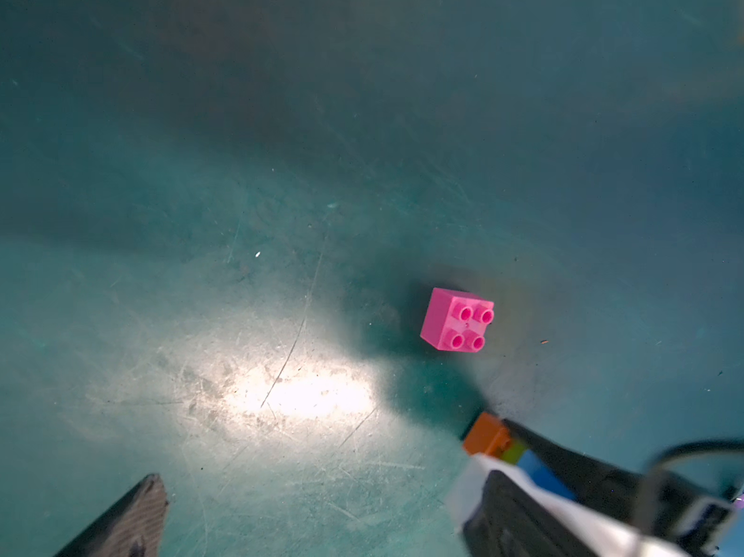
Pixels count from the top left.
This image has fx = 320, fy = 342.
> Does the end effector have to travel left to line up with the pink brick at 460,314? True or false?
False.
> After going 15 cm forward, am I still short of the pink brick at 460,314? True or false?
False.
